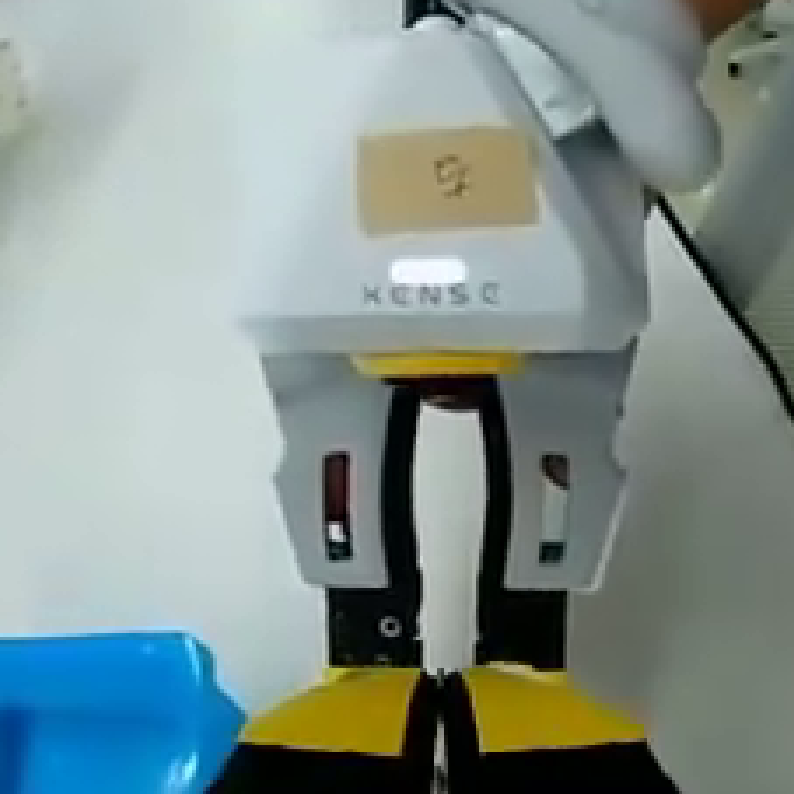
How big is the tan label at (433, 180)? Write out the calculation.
Actual size ≈ 2.5 cm
Opposite edges: (357, 186), (531, 174)
Apparent size = sqrt((531 - 357)^2 + (186 - 174)^2) = 174 px
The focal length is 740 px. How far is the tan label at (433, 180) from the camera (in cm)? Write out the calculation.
Distance from the camera = focal length * actual size / apparent size = 740 * 2.5 / 174 = 10.6 cm
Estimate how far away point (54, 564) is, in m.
0.274
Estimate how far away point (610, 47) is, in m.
0.099
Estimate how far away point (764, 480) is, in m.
0.268
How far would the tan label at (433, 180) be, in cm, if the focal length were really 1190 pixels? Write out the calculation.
Distance from the camera = focal length * actual size / apparent size = 1190 * 2.5 / 174 = 17.1 cm
